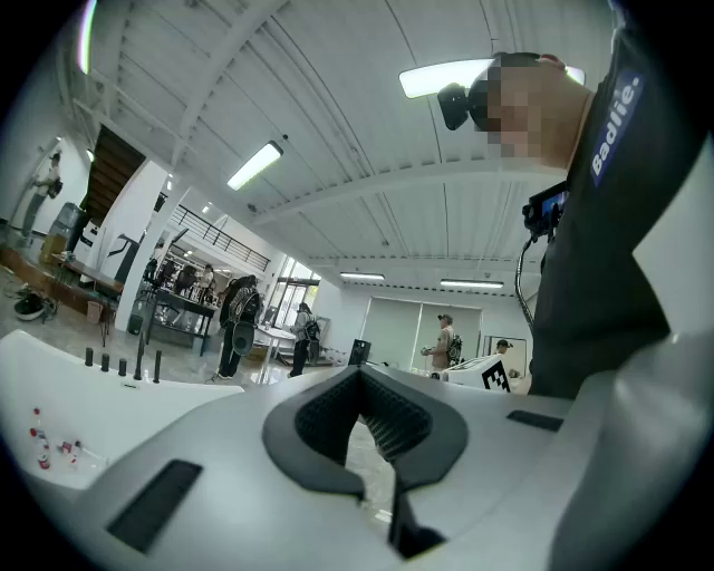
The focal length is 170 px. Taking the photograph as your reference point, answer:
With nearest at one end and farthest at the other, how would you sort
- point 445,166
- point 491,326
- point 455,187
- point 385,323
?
point 445,166, point 455,187, point 491,326, point 385,323

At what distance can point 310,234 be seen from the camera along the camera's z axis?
3460 mm

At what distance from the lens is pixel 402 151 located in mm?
1391

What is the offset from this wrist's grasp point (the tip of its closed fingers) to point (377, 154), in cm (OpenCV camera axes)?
(19.5, -140.4, 138.5)

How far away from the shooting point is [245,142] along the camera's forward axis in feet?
4.934

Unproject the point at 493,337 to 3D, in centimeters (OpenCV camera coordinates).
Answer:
(340.5, 134.3, 346.7)

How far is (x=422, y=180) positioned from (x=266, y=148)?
1618mm

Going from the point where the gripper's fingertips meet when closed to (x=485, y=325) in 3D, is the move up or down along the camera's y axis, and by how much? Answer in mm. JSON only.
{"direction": "down", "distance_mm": 1063}

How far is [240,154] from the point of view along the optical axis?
66.35 inches

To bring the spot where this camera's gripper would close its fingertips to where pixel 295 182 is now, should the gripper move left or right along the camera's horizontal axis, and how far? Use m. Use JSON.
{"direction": "left", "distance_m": 0.905}

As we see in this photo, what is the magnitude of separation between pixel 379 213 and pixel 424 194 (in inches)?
28.69

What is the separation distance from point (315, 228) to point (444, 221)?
231.1 cm

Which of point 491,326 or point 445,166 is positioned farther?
point 491,326

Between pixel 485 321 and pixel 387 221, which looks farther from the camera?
pixel 485 321

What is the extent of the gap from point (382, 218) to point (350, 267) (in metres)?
1.909

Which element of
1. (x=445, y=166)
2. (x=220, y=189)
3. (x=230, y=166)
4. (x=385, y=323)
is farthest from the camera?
(x=385, y=323)

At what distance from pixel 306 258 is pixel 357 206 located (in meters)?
2.691

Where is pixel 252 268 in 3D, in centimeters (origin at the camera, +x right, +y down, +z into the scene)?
(-450.8, -68.0, 652.2)

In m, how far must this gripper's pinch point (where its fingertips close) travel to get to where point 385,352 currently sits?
5.323

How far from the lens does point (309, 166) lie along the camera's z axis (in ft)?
5.930

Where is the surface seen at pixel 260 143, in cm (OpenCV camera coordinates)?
(-118.8, -172.0, 152.5)

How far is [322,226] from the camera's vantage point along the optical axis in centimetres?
306.0

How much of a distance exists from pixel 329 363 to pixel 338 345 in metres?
0.652

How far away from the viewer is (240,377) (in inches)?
88.19

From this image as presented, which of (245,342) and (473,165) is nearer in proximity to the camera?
(473,165)

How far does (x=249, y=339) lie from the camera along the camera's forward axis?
213.7 cm

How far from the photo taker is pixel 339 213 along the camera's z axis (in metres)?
2.579
